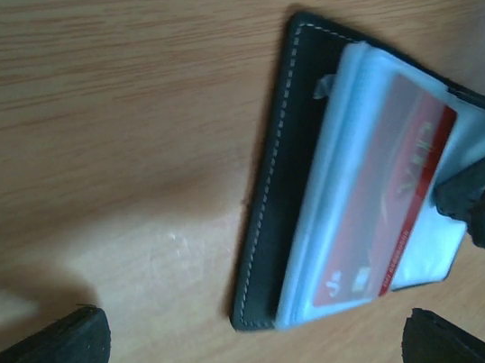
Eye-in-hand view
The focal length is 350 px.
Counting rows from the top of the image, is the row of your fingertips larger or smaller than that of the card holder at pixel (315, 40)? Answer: larger
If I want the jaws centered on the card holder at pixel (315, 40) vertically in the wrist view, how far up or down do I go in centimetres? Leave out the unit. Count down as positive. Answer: -7.0
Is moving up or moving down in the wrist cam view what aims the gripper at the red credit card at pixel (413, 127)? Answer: up
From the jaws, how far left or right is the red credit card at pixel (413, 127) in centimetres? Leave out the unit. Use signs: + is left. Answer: -5.7
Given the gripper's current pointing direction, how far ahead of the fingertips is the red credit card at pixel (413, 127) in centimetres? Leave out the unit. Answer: 5.7
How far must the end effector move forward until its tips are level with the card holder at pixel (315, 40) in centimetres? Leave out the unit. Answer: 4.6
